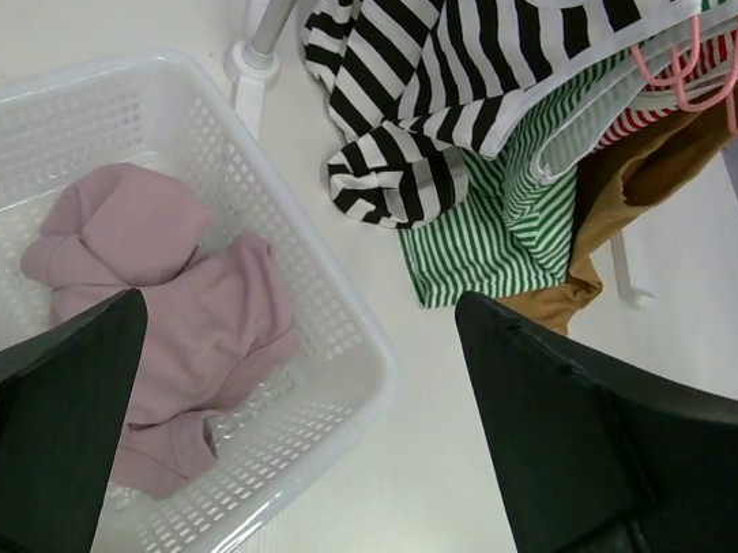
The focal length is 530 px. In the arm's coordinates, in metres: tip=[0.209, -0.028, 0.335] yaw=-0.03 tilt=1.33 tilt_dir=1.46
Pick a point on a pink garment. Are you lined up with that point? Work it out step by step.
Pink garment: at (189, 323)
Spot straight below the gripper: (184, 416)
Error right in the image ≈ -0.005 m
Error up in the image ≈ 0.066 m
Image right, in the arm's axes = (cos(yaw), sin(yaw)) = (cos(-0.03), sin(-0.03)) = (1.000, -0.030)
Image up, in the arm's axes = (-sin(yaw), cos(yaw)) = (0.030, 1.000)
Move = error right × image right + error up × image up = -0.005 × (1.000, -0.030) + 0.066 × (0.030, 1.000) = (-0.003, 0.066) m
Target = tip + move = (0.209, -0.028) + (-0.003, 0.066) = (0.206, 0.038) m
Length of the move = √((-0.003)² + 0.066²) = 0.066 m
Lined up (within 0.02 m)? 0.066 ≥ 0.02, so no
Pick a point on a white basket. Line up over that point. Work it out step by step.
White basket: at (379, 376)
Spot straight below the gripper: (184, 416)
Error right in the image ≈ 0.134 m
Error up in the image ≈ 0.029 m
Image right, in the arm's axes = (cos(yaw), sin(yaw)) = (cos(-0.03), sin(-0.03)) = (1.000, -0.030)
Image up, in the arm's axes = (-sin(yaw), cos(yaw)) = (0.030, 1.000)
Move = error right × image right + error up × image up = 0.134 × (1.000, -0.030) + 0.029 × (0.030, 1.000) = (0.135, 0.025) m
Target = tip + move = (0.209, -0.028) + (0.135, 0.025) = (0.344, -0.003) m
Length of the move = √(0.135² + 0.025²) = 0.137 m
Lined up before the move (within 0.02 m)? 0.137 ≥ 0.02, so no
